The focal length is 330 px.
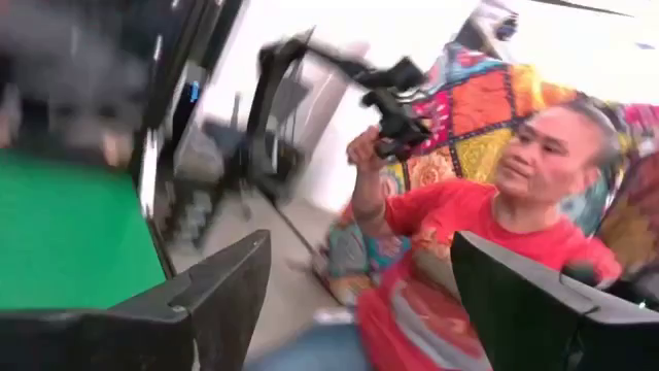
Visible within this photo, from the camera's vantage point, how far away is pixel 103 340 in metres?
0.045

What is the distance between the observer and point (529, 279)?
6.9 centimetres

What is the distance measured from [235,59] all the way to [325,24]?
967 millimetres

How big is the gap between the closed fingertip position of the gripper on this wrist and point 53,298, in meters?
0.479

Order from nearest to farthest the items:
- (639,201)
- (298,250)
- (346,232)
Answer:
(639,201), (346,232), (298,250)

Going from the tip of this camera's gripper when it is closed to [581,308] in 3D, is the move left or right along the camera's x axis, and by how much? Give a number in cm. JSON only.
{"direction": "right", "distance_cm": 3.3}

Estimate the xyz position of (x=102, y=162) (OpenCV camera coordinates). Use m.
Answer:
(-0.478, -0.056, 0.688)

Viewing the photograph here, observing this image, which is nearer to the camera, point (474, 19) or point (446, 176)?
point (446, 176)

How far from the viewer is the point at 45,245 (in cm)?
46.4

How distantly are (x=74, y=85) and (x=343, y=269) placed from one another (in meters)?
1.744

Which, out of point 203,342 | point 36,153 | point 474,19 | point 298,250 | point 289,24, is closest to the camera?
point 203,342

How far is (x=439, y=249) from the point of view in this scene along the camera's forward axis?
0.736m

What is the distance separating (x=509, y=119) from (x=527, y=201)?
118.1 centimetres

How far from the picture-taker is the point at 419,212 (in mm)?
821

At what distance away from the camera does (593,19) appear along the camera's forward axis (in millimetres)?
2091

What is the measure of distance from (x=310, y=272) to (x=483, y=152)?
54.83 inches

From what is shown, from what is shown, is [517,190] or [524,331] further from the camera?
[517,190]

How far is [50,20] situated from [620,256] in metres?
2.007

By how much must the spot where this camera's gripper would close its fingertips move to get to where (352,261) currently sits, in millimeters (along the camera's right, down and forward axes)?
(120, 446, 2050)

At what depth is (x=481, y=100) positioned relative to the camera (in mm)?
1765

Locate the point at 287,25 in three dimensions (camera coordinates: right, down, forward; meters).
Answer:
(-0.440, -1.612, 3.270)

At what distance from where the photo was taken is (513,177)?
0.660m

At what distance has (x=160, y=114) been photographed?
695 mm

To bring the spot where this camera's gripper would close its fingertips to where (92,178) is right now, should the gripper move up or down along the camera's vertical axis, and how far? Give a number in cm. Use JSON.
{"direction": "up", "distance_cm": 3.9}

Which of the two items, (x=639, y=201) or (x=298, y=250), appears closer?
(x=639, y=201)

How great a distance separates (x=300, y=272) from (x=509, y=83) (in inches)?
67.12

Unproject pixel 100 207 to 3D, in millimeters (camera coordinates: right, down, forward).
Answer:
(-411, 33, 585)
